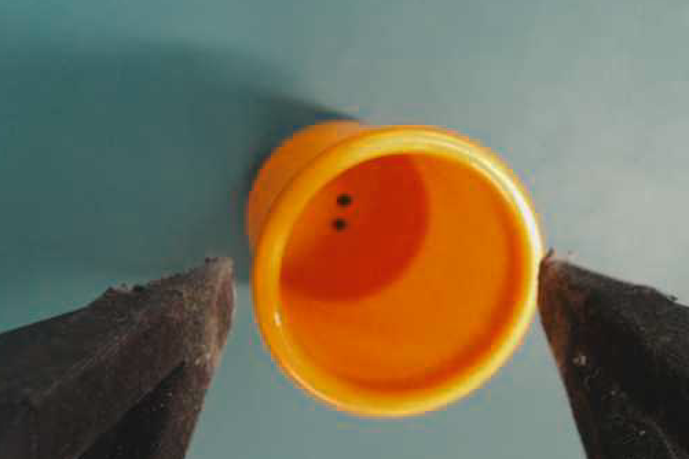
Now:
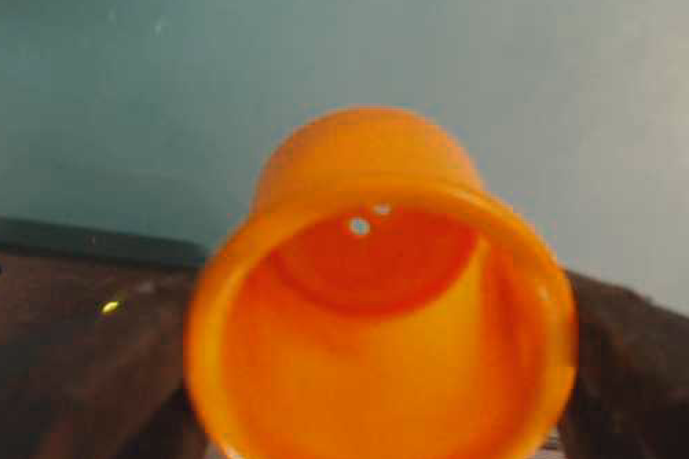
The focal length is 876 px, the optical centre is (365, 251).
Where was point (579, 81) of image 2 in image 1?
hidden
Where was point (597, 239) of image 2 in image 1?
[525, 371]
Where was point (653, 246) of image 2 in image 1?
hidden
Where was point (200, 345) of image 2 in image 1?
moved
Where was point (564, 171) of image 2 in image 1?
hidden
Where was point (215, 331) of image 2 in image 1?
moved
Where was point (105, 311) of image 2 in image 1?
on the gripper
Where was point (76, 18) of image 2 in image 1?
out of view
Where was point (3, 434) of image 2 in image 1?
on the gripper
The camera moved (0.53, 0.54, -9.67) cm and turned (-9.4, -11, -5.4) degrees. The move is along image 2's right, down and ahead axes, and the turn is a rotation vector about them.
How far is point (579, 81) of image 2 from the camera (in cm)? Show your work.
In image 1: hidden, so can't triangulate
Depth by eye ~ 33.6 cm
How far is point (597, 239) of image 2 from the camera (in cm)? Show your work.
In image 1: (525, 371)
Lens distortion: small
Without the rotation = (525, 371) rotated by (9.4, 11, 5.4) degrees = (699, 252)
Parallax in x = 699 - 597 = 102 px
Pixels from centre = 699 - 365 = 334 px
Depth = (focal length * move right - pixels from centre * move ahead) / parallax = (876 * 0.53 - 334 * (-9.67)) / 102 = (464.28 - (-3229.78)) / 102 = 3694.06 / 102 = 36.2 cm
